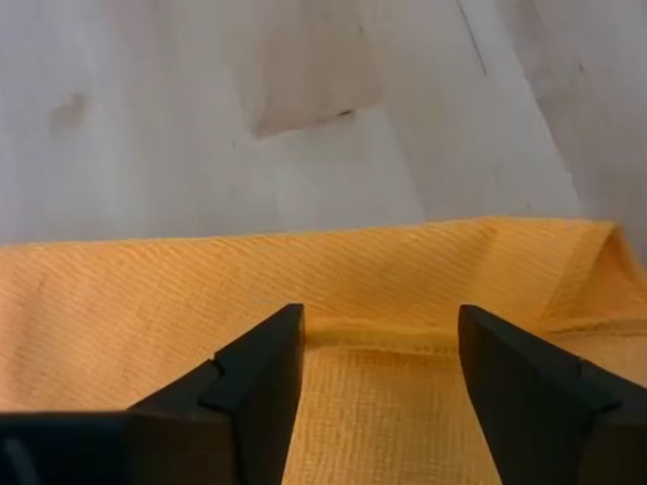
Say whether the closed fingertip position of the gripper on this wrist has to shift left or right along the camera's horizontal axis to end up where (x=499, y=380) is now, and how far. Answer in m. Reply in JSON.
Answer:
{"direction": "right", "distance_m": 0.019}

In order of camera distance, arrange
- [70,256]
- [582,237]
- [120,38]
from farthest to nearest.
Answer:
[120,38] → [70,256] → [582,237]

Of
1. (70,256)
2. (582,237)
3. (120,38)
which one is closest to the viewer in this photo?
(582,237)

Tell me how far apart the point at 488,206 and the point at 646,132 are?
0.179 feet

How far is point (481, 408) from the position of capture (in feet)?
0.294

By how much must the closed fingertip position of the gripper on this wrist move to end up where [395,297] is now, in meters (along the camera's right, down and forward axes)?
(0.004, -0.006, 0.003)

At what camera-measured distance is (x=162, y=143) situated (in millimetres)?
141

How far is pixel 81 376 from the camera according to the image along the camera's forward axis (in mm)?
124

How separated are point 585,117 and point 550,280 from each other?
60 millimetres

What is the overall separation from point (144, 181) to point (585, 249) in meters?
0.127

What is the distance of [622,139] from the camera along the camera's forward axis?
0.129 meters

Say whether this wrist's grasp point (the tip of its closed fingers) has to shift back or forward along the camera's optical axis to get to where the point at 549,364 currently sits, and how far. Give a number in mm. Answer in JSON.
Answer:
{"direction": "back", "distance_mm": 38}

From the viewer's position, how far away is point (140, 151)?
14.1cm

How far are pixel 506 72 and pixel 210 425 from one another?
13.4 cm

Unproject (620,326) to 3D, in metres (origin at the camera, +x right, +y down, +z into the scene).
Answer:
(0.075, 0.021, 0.106)

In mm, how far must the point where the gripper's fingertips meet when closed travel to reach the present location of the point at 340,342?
13

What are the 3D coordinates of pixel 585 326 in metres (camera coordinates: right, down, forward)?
(0.066, 0.021, 0.106)

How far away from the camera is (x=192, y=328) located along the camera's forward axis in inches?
4.82

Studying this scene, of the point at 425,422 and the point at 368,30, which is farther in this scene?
the point at 368,30

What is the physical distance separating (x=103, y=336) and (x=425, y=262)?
0.092 m

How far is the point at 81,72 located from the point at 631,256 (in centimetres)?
17.9

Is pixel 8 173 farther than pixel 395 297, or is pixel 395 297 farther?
pixel 8 173

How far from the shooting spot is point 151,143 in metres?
0.142

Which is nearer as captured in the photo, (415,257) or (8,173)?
(415,257)

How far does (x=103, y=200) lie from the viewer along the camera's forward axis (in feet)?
0.455

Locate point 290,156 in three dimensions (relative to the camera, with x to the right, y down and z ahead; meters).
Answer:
(-0.010, -0.027, 0.137)

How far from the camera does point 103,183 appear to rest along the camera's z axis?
14.0cm
